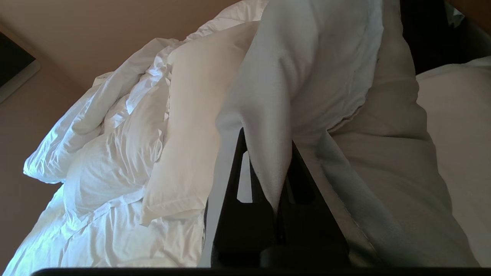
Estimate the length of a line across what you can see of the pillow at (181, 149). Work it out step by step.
Physical size ≈ 66.0 cm
Edge pixels: (163, 215), (215, 33)
Apparent size = √((215 - 163)² + (215 - 33)²) = 189 px
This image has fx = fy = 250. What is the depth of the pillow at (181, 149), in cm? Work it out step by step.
Distance from the camera = focal length · physical size / apparent size = 250 · 66.0 / 189 = 87.3 cm
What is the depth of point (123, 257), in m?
0.786
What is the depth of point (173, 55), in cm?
100.5
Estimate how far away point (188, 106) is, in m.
0.754
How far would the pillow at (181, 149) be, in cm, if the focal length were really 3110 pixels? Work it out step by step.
Distance from the camera = focal length · physical size / apparent size = 3110 · 66.0 / 189 = 1086.0 cm
